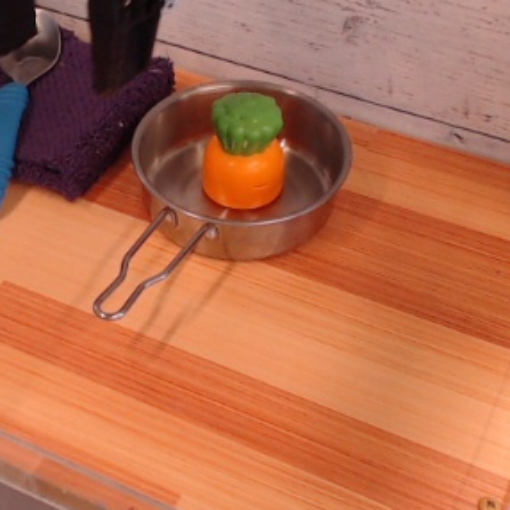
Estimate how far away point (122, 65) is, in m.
0.399
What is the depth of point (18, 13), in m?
0.437
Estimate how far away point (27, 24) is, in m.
0.444
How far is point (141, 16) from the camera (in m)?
0.393
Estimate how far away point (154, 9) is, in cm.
38.2
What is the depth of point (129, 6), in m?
0.383
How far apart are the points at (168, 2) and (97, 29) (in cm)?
2.8
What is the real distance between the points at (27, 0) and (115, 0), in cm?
7.3
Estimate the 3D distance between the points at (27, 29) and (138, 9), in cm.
7.5
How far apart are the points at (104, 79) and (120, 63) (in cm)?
1.1
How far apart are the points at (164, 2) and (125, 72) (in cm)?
4.1
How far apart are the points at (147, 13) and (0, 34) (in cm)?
7.5
